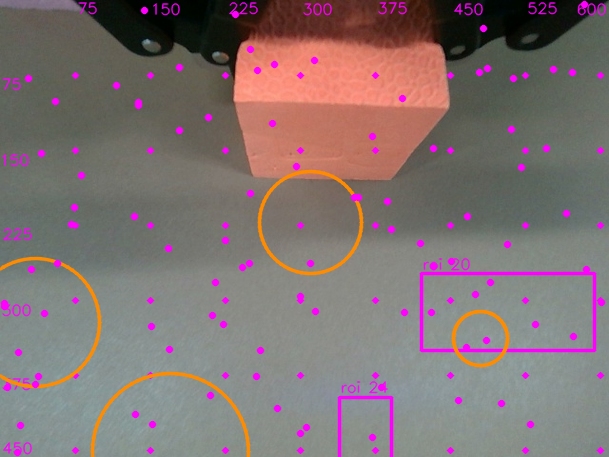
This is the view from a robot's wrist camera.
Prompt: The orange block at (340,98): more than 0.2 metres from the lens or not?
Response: No.

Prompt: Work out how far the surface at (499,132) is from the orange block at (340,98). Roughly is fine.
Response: Approximately 0.11 metres.

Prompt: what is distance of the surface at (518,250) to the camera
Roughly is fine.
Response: Close to 0.16 metres.

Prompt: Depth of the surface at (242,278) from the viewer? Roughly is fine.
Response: The depth is 0.15 metres.

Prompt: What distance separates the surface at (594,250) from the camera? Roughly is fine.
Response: It's about 0.16 metres away.

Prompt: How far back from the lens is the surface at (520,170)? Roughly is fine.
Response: Estimated at 0.17 metres.

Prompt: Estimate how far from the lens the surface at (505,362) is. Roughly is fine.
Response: I'd estimate 0.15 metres.

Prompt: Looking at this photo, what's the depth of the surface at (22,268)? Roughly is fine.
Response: 0.15 metres, roughly.

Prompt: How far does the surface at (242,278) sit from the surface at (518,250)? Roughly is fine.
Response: The distance is about 0.12 metres.

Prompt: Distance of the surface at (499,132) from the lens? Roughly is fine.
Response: I'd estimate 0.17 metres.

